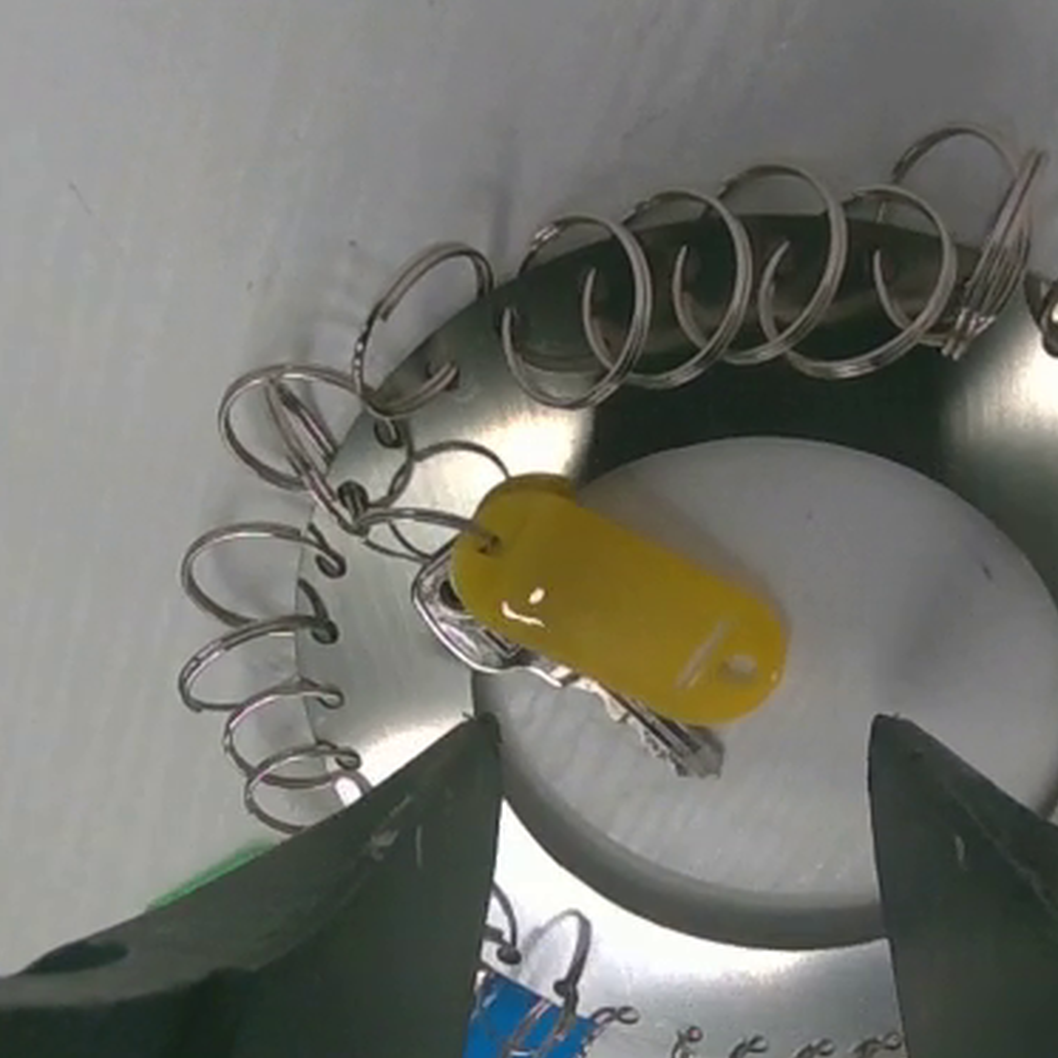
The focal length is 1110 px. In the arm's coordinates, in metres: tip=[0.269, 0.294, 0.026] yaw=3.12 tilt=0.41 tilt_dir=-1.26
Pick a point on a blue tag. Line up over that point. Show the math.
Blue tag: pixel (523, 1039)
Where the gripper would land: (692, 706)
Offset right in the picture ≈ -0.032 m
Offset up in the picture ≈ -0.078 m
Picture right, in the arm's axes = (cos(yaw), sin(yaw)) = (cos(3.12), sin(3.12)) = (-1.000, 0.022)
Picture up, in the arm's axes = (-sin(yaw), cos(yaw)) = (-0.022, -1.000)
Move = offset right × picture right + offset up × picture up = -0.032 × (-1.000, 0.022) + (-0.078) × (-0.022, -1.000) = (0.034, 0.077) m
Target = tip + move = (0.269, 0.294) + (0.034, 0.077) = (0.303, 0.371) m
Length of the move = √(0.034² + 0.077²) = 0.084 m
Already lined up (within 0.02 m)? 0.084 ≥ 0.02, so no
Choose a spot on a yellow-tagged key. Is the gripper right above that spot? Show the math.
Yellow-tagged key: pixel (548, 571)
Where the gripper would land: (692, 706)
Offset right in the picture ≈ -0.018 m
Offset up in the picture ≈ 0.022 m
Picture right, in the arm's axes = (cos(yaw), sin(yaw)) = (cos(3.12), sin(3.12)) = (-1.000, 0.022)
Picture up, in the arm's axes = (-sin(yaw), cos(yaw)) = (-0.022, -1.000)
Move = offset right × picture right + offset up × picture up = -0.018 × (-1.000, 0.022) + 0.022 × (-0.022, -1.000) = (0.018, -0.022) m
Target = tip + move = (0.269, 0.294) + (0.018, -0.022) = (0.287, 0.272) m
Length of the move = √(0.018² + (-0.022)²) = 0.028 m
Lined up (within 0.02 m)? 0.028 ≥ 0.02, so no
